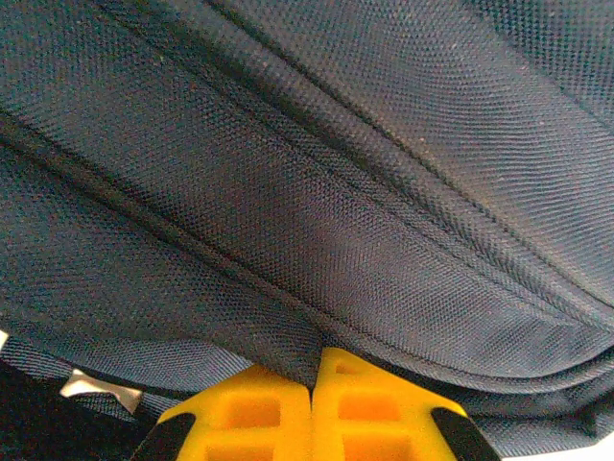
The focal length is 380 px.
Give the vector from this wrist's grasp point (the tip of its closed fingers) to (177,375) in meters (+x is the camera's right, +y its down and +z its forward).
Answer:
(-0.035, 0.002, 0.002)

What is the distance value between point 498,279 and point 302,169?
0.163 ft

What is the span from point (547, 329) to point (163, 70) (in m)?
0.10

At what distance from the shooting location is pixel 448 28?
0.203ft

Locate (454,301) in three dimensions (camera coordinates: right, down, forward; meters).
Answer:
(0.034, 0.016, 0.086)

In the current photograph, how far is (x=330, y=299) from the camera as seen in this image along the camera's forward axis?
8.4 cm

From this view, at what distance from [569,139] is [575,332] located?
0.05 meters

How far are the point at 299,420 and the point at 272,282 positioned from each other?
0.03 metres

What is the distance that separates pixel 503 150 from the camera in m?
0.07

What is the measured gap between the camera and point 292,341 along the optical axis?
7.7cm

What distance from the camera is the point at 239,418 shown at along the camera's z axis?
6.9 cm

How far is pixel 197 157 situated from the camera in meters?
0.07

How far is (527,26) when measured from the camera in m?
0.06

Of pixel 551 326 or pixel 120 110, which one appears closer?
pixel 120 110

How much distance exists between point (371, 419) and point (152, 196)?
0.06m

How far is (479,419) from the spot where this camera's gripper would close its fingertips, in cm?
5.2

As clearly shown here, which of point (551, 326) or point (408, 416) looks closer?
point (408, 416)

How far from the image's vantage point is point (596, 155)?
0.244 feet

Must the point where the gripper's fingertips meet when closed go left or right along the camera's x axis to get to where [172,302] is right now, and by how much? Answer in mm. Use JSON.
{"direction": "left", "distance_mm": 27}

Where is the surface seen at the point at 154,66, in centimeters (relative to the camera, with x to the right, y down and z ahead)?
(-2.6, -2.8, 6.3)

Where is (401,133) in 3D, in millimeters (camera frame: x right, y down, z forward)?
(17, -17, 68)

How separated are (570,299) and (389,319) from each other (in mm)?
41

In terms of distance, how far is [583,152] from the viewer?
7.4 centimetres

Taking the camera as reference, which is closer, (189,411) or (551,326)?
(189,411)
